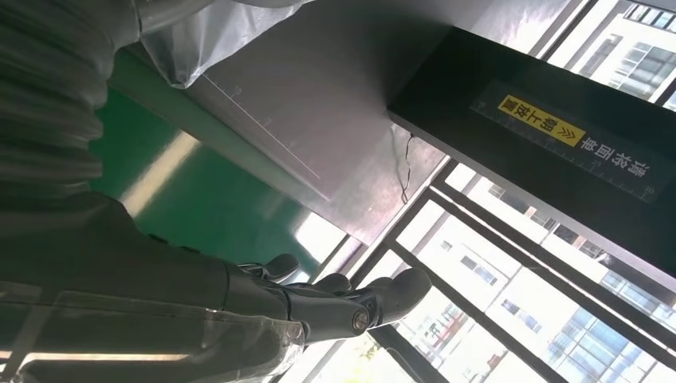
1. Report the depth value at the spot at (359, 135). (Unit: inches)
Around 17.7 inches.
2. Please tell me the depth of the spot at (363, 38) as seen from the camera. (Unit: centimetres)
35.2 centimetres or so.
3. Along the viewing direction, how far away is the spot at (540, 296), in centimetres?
Somewhere near 243.2 centimetres.
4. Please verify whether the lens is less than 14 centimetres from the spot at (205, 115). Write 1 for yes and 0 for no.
0
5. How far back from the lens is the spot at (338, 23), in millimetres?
Estimated at 317 millimetres.
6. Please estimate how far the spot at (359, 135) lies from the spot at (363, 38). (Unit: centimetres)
Close to 12.8 centimetres.
